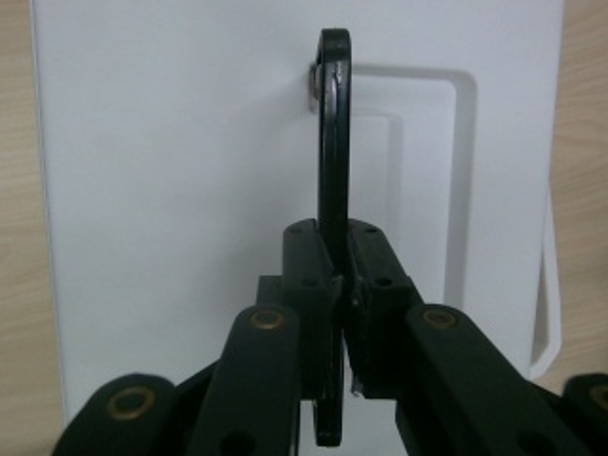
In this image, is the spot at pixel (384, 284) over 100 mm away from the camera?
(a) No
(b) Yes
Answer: (a)
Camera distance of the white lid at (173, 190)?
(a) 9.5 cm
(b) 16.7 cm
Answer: (b)
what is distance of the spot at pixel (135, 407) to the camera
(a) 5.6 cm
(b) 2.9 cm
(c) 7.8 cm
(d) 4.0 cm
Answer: (a)
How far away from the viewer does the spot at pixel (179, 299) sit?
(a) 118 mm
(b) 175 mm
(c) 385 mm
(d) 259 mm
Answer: (b)
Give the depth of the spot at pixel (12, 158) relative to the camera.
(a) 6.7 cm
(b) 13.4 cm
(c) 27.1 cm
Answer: (c)
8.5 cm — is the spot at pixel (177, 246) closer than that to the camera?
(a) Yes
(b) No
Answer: (b)
